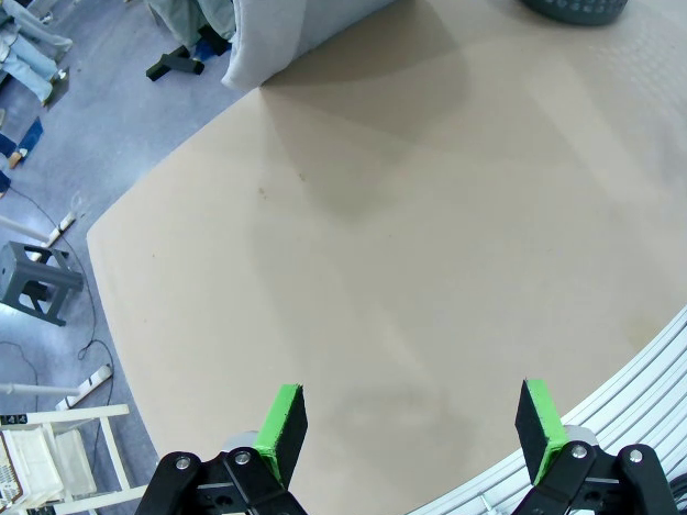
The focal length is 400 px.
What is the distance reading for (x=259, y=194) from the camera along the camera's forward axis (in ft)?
1.645

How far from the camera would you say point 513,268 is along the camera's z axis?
1.294 ft

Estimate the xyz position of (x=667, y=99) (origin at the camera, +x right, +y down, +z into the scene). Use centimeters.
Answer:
(43.8, -21.6, 37.6)

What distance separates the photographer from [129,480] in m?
1.379

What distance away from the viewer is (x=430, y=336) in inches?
15.85

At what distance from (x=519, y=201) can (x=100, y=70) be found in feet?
9.360

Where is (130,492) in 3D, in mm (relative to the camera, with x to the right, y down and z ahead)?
(-834, 915, 1201)

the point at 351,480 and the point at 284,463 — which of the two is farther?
the point at 351,480

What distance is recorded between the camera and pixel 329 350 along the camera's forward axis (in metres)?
0.429

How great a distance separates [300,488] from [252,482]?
1.246 feet

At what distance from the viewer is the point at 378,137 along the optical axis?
1.556ft

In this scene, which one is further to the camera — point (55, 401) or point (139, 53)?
point (139, 53)

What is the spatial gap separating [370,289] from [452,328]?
0.322 feet

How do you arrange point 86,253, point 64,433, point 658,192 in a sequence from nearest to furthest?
point 658,192 < point 64,433 < point 86,253

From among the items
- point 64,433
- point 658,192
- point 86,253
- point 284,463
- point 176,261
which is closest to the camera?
point 284,463

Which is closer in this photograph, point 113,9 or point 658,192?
point 658,192

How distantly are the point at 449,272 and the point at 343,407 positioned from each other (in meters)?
0.184

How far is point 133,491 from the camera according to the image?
1.220 m

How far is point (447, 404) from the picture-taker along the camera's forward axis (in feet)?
1.249

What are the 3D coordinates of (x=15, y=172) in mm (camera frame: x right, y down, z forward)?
(-2498, -655, 2245)

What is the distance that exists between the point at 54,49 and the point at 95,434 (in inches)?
117.85

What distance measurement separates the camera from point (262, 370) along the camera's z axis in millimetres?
445

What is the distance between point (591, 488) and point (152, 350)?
0.539 meters
